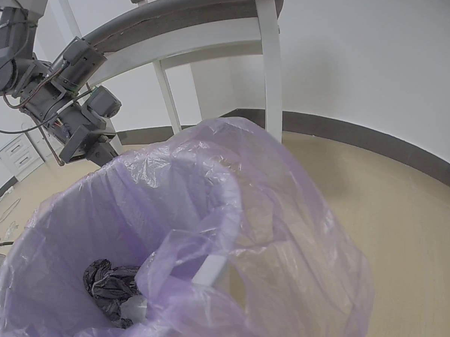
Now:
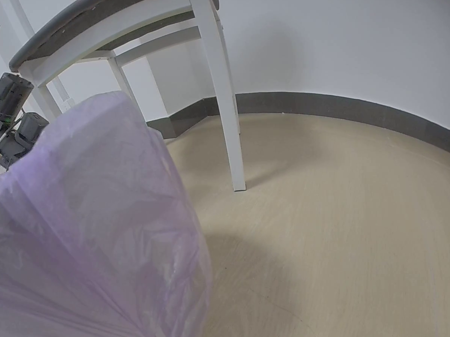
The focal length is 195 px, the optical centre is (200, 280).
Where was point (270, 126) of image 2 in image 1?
[300, 148]
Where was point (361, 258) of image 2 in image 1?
[367, 299]
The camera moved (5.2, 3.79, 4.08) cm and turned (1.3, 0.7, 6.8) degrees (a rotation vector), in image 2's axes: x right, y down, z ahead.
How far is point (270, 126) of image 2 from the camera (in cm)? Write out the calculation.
In image 1: (300, 148)
Lens distortion: too large to triangulate
Depth ≈ 56.1 cm
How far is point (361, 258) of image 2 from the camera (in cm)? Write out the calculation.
In image 1: (367, 299)
Lens distortion: too large to triangulate
Depth ≈ 24.2 cm
